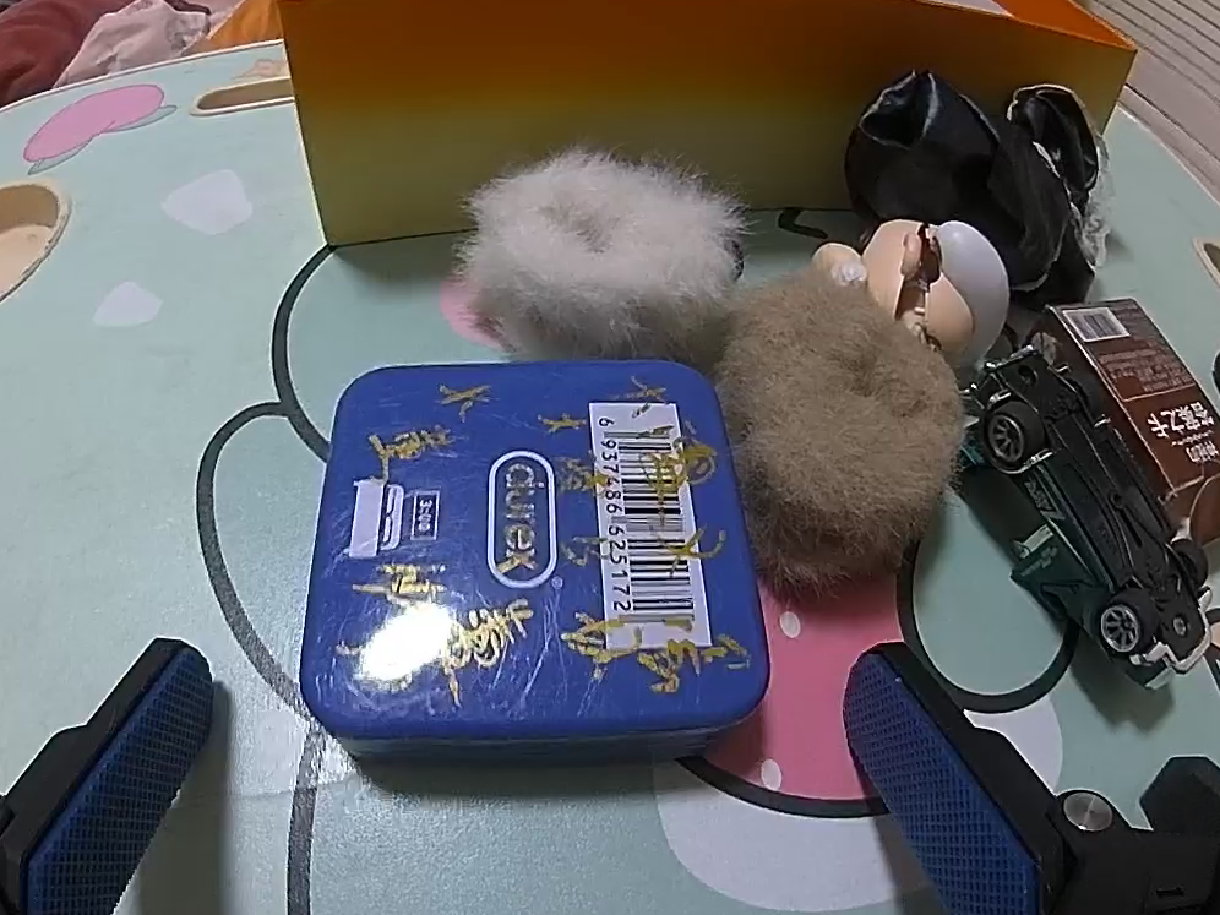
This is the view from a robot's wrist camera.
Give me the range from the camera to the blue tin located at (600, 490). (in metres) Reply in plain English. The z-distance from the camera to the blue tin located at (600, 490) is 0.128 m.
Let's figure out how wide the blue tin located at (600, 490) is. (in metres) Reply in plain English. Side to side, the width of the blue tin located at (600, 490) is about 0.071 m.
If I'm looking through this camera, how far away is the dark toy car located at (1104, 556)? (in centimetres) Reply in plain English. The camera sees the dark toy car located at (1104, 556) at a depth of 11.3 cm.
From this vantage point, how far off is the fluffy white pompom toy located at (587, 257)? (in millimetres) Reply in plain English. The range from the camera to the fluffy white pompom toy located at (587, 257) is 153 mm.
